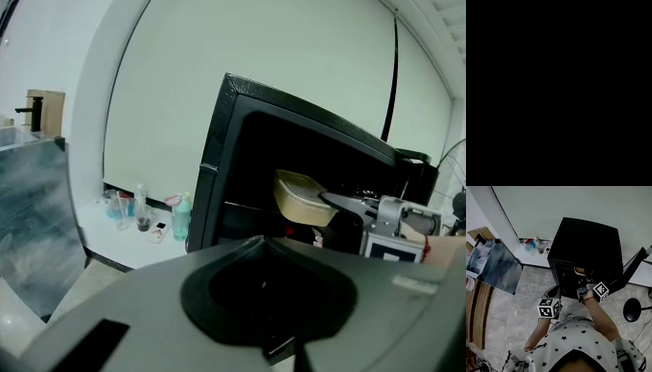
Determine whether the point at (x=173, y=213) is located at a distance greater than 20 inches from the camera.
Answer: yes
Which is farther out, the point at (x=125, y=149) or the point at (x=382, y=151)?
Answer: the point at (x=125, y=149)
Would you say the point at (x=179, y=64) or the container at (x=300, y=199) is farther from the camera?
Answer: the point at (x=179, y=64)
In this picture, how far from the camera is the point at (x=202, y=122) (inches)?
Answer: 26.1 inches
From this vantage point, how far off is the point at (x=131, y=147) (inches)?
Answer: 28.7 inches
